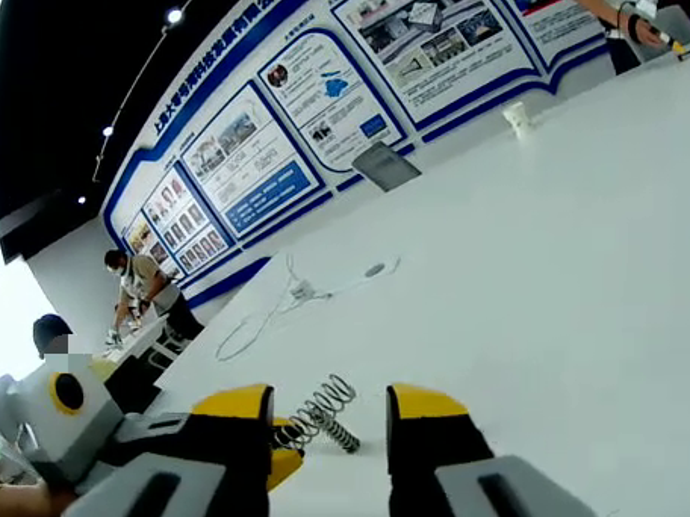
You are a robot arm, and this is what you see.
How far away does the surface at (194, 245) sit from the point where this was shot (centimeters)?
Estimated at 338.5 cm.

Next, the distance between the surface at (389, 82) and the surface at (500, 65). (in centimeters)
About 76.6 cm apart.

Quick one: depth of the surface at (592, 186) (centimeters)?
Looks like 33.6 cm.

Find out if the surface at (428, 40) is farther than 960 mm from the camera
yes

